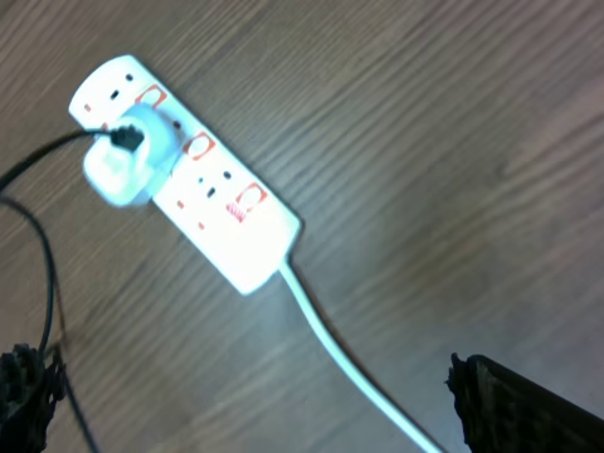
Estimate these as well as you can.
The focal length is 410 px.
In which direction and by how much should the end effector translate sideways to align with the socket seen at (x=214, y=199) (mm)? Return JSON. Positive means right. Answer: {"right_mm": -36}
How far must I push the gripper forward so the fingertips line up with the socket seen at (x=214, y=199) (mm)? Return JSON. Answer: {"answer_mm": 204}
